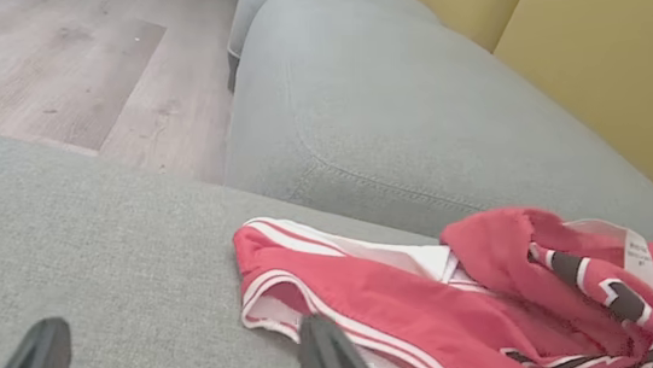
Measured from the camera, the surface at (555,263) is 30.5 centimetres away.
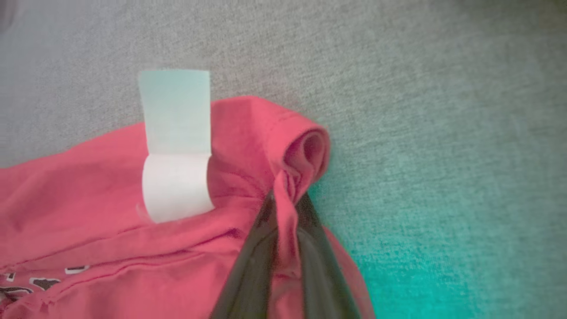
Measured from the camera, the surface at (383,142) is 8.5 centimetres away.
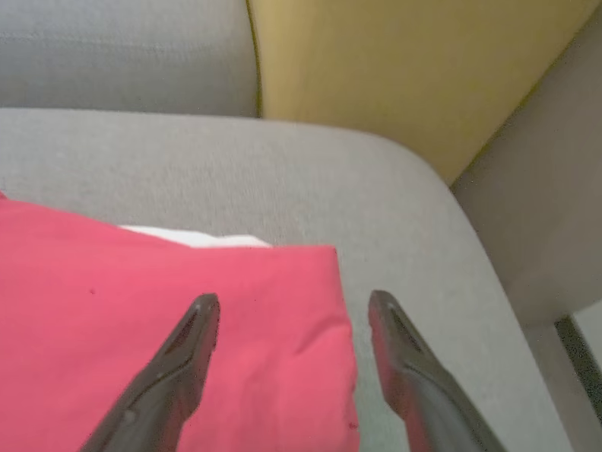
Measured from the camera, the surface at (299,119) is 46.2 centimetres away.
